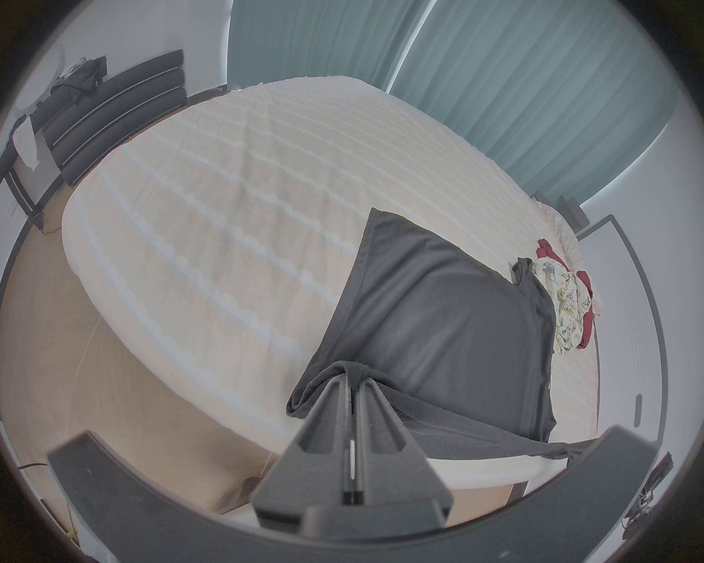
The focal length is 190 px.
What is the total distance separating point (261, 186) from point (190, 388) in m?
0.293

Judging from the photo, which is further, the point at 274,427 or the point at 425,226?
the point at 425,226

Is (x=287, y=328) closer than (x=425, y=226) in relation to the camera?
Yes

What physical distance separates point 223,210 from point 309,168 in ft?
0.568

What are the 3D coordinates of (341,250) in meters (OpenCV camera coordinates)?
(-0.014, -0.043, 0.264)

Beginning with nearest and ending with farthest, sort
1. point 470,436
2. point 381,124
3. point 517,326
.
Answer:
point 470,436 < point 517,326 < point 381,124

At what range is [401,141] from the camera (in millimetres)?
497

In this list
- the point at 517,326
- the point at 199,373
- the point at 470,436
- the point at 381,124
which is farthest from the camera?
the point at 381,124

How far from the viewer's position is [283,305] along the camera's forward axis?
20.8 centimetres

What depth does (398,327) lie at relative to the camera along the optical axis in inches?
9.31

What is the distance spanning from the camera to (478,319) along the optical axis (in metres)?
0.290

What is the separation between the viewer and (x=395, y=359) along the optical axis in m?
0.217

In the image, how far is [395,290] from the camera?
0.260m

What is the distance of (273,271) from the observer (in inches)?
8.68

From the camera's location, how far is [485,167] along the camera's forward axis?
724 millimetres

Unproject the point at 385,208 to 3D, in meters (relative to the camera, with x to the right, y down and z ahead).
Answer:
(0.061, -0.133, 0.330)

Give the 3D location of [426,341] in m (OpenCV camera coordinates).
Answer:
(0.103, 0.082, 0.243)

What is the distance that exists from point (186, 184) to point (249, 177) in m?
0.107

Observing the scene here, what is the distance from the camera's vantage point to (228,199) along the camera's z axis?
0.784 feet

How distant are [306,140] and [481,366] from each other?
0.551m

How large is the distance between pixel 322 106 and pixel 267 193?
474 millimetres

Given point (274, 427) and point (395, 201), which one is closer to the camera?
point (274, 427)

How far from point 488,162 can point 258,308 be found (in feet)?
4.202
